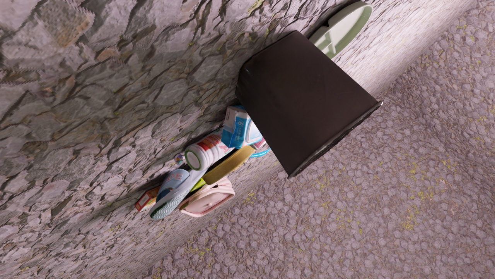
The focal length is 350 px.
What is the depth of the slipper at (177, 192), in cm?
95.0
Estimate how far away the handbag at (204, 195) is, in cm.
130.4
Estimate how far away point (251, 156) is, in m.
1.382
